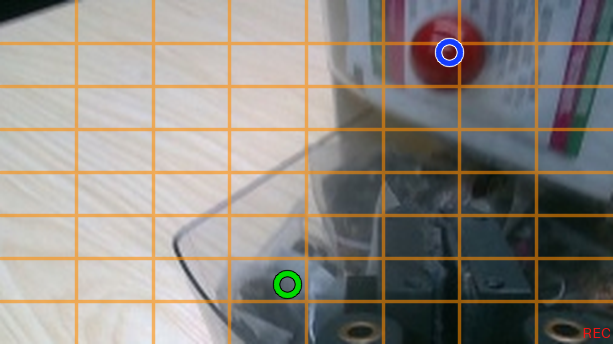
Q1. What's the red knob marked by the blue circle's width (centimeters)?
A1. 1.6 centimetres

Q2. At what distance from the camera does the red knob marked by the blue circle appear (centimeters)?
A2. 11.4 centimetres

